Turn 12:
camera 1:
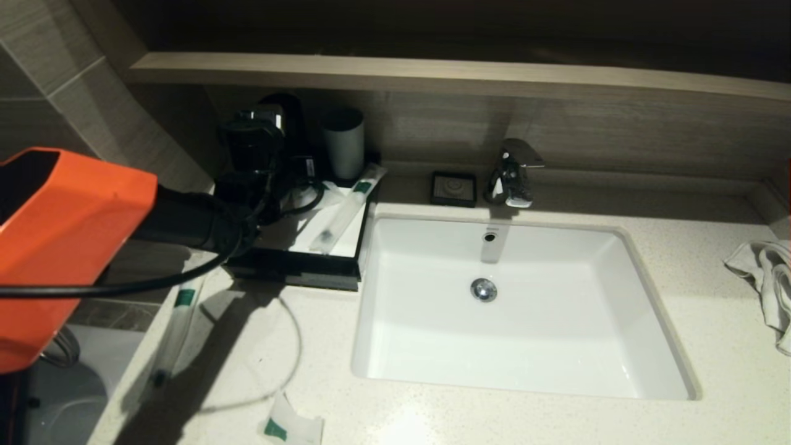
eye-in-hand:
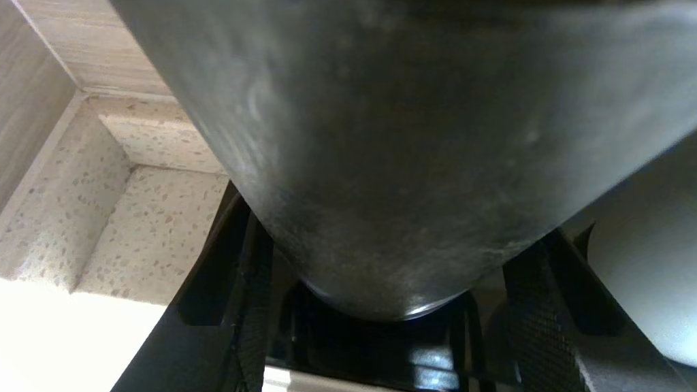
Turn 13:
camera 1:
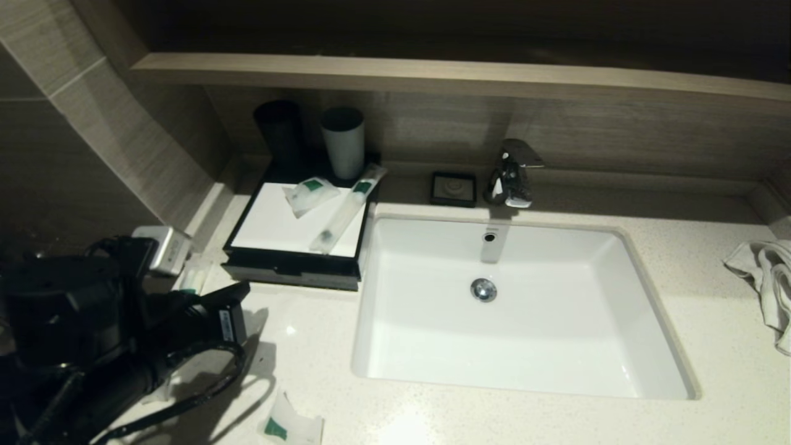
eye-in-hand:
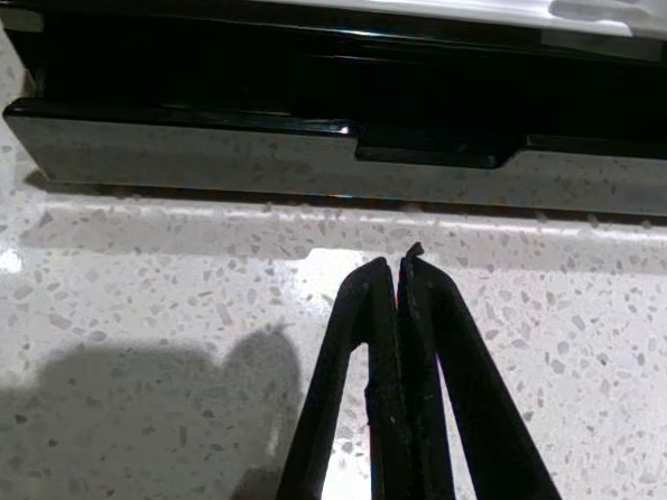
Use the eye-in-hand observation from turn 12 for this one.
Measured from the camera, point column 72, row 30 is 0.194 m away.
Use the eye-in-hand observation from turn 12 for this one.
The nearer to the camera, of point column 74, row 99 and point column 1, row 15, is point column 1, row 15.
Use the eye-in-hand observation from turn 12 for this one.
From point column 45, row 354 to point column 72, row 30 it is 0.147 m.
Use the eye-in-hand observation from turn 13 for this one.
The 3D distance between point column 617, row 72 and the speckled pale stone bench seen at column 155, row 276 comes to 0.143 m.
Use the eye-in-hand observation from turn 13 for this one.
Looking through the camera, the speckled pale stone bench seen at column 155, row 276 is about 0.224 m away.
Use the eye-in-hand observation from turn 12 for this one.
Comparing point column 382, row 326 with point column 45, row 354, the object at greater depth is point column 45, row 354.
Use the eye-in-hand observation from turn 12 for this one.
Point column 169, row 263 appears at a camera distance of 0.223 m.
